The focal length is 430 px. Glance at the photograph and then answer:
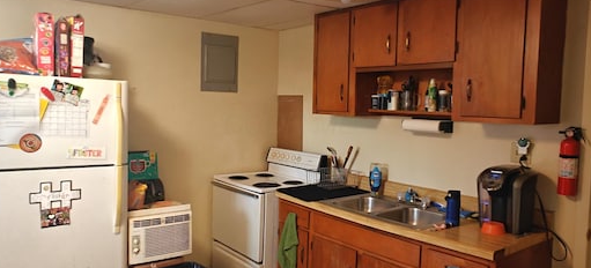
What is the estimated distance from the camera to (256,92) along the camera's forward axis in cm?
399

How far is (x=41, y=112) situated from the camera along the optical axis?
2298 millimetres

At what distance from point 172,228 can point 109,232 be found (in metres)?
0.45

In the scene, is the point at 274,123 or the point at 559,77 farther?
the point at 274,123

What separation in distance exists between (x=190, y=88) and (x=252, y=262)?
58.4 inches

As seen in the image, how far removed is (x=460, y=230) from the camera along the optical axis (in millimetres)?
2278

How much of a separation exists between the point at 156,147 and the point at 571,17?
287 cm

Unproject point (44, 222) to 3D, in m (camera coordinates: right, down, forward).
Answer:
(-1.34, 0.47, 2.33)

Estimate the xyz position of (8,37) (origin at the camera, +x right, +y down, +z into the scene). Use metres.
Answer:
(-1.85, -0.62, 2.79)

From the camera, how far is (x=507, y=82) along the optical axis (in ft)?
7.19

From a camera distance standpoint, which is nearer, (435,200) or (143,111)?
(435,200)

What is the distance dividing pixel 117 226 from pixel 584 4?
2.79 meters

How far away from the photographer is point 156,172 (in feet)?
10.9

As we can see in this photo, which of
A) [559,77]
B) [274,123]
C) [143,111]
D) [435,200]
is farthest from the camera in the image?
[274,123]

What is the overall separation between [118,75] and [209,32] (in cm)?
84

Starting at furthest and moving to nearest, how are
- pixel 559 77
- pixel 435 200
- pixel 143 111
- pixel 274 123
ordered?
pixel 274 123, pixel 143 111, pixel 435 200, pixel 559 77

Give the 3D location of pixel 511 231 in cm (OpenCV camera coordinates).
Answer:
(109, 49, 220)

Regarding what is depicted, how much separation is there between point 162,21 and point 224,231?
69.3 inches

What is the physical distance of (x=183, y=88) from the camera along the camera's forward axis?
3.54 m

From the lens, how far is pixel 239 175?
3819mm

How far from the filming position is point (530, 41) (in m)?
2.09

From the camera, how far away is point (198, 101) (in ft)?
11.9

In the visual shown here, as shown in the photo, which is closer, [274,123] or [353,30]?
[353,30]
